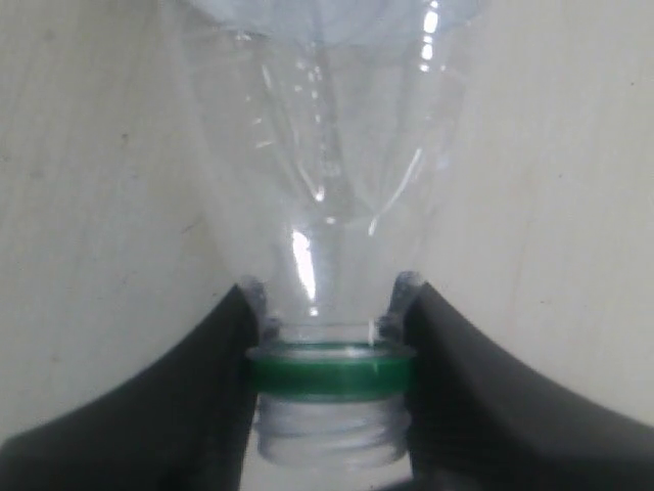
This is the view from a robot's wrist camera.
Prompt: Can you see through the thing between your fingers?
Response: Yes, most of it is see-through.

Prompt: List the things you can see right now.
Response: I can see a clear plastic bottle with a green ring, two dark gripper fingers and a pale surface.

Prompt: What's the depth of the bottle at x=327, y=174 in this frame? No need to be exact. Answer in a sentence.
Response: The depth is 13 cm.

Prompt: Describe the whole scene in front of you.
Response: My two dark gripper fingers are on either side of the neck of a clear plastic bottle, which has a green ring around it. The bottle widens away from the fingers, and light glints off its sides. Behind it is a plain, pale surface with a few small dark specks.

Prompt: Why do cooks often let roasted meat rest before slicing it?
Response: Resting helps the meat hold on to its juices when it is cut.

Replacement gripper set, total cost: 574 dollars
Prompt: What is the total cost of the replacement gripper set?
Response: 574 dollars

